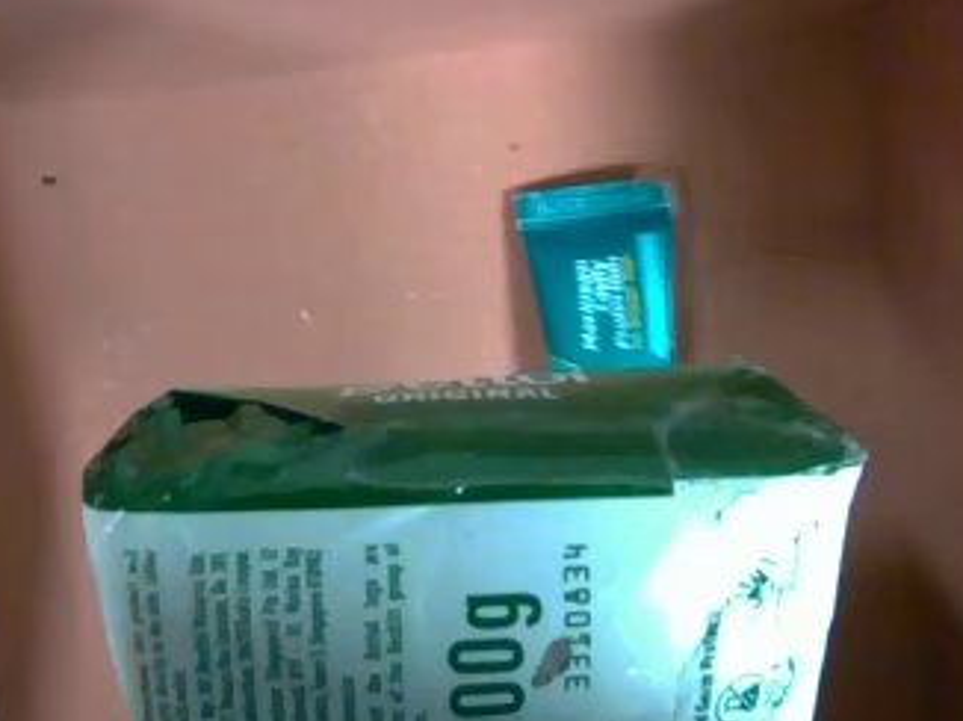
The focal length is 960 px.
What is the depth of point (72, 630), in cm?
18.0
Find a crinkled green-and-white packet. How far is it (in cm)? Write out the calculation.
Location: (471, 586)
Edge pixels: (120, 670), (823, 652)
Apparent span = √((823 - 120)² + (670 - 652)²) = 703 px
True span ≈ 4.6 cm
Distance from the camera = focal length × true span / apparent span = 960 × 4.6 / 703 = 6.3 cm
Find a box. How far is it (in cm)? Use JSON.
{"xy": [181, 101], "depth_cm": 20.3}
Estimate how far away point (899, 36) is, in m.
0.208
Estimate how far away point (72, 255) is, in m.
0.203
